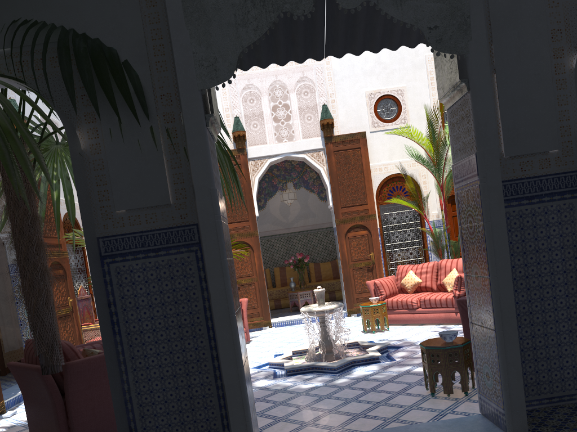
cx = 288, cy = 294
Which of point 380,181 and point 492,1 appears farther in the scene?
point 380,181

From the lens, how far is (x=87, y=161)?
7.41 feet

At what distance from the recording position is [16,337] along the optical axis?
19.1 ft

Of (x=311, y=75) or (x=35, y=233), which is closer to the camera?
(x=35, y=233)

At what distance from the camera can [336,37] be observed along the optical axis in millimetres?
2841

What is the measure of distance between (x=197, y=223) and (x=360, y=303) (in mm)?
4883

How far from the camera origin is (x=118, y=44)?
7.29 feet

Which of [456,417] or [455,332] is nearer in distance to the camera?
[456,417]

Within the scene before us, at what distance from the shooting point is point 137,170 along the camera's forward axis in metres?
2.26

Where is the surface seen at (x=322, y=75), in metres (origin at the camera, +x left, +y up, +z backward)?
(-0.46, 2.99, -6.75)

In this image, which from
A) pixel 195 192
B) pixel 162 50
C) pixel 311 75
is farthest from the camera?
pixel 311 75

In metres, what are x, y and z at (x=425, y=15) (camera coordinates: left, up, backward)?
(-0.55, 1.11, -1.97)

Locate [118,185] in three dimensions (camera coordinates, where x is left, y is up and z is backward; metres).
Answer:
(0.78, 0.50, -2.27)

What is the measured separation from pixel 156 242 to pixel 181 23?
0.92 meters

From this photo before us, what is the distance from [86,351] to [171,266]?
1.35m

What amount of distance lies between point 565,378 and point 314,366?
6.99 ft

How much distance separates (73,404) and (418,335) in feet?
11.0

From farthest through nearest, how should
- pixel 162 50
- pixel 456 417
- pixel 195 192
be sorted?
pixel 456 417 → pixel 162 50 → pixel 195 192

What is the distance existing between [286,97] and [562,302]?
5.36m

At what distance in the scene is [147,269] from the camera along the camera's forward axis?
2.30 meters

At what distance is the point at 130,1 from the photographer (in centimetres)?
221

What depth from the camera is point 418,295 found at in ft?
18.8

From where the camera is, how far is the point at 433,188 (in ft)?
22.7
